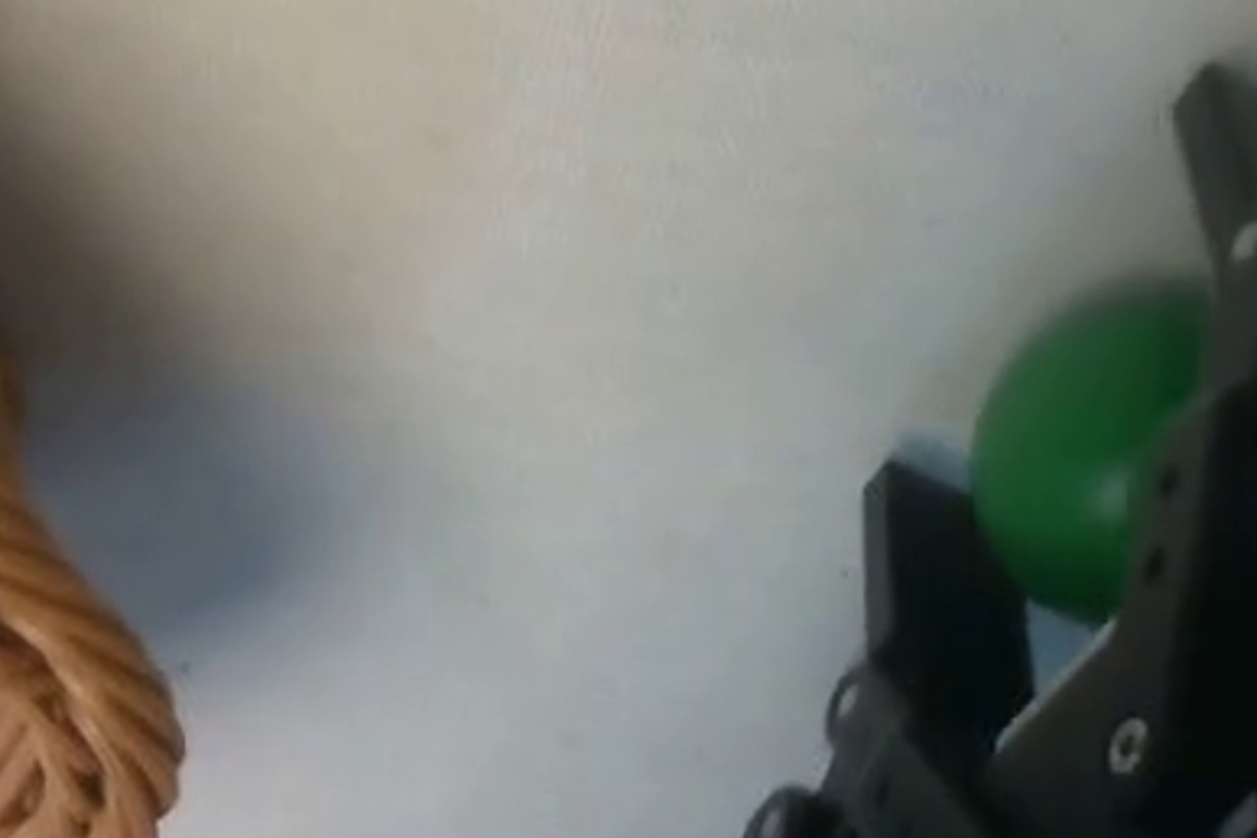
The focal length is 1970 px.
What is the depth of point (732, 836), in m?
0.331
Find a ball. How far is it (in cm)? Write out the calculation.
Position in the image: (1070, 469)
Edges: (1020, 589), (1131, 281)
Size in pixels = sqrt((1131 - 1020)^2 + (589 - 281)^2) = 327 px
True size ≈ 4.4 cm
Distance = focal length * true size / size in pixels = 1970 * 4.4 / 327 = 26.5 cm
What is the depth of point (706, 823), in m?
0.329
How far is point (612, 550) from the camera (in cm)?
28.7
